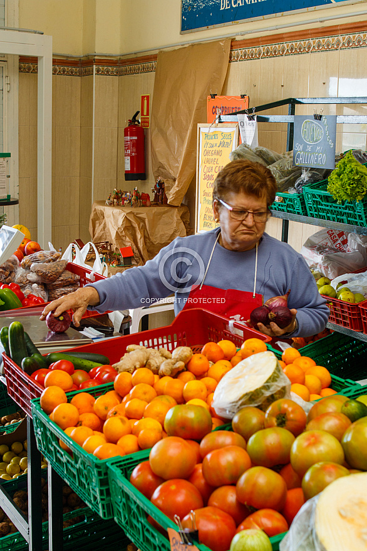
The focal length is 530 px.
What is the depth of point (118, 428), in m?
1.20
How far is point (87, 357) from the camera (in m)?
1.76
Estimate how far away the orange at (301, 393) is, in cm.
131.4
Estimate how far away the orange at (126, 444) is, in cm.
116.1
